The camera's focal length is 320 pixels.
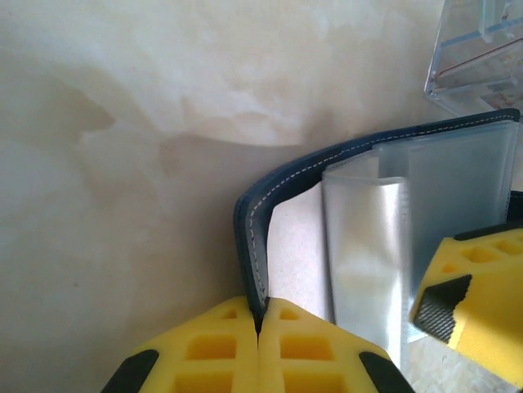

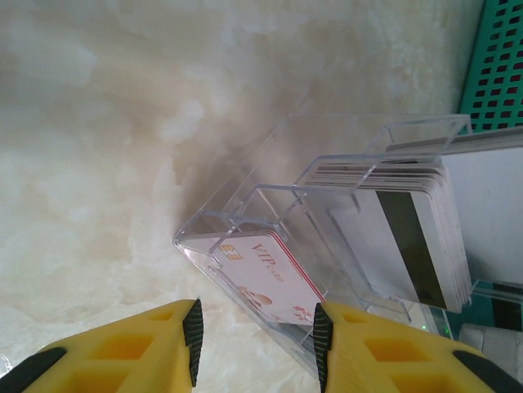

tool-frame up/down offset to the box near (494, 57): 60 millimeters up
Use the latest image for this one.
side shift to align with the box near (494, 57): 222 millimeters to the right
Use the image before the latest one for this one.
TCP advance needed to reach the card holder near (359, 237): 22 millimeters
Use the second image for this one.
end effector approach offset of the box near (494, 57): 260 millimeters
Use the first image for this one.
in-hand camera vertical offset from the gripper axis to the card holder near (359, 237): 13 millimeters up
